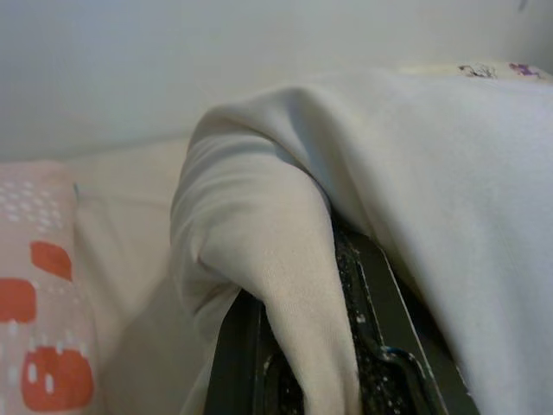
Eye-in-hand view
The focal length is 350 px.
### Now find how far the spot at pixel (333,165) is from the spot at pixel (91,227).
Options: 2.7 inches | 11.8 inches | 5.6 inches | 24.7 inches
24.7 inches

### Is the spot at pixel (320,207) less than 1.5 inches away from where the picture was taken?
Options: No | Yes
No

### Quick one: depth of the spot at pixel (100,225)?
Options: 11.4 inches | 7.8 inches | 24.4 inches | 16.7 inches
24.4 inches

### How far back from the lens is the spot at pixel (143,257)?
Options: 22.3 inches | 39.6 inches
22.3 inches

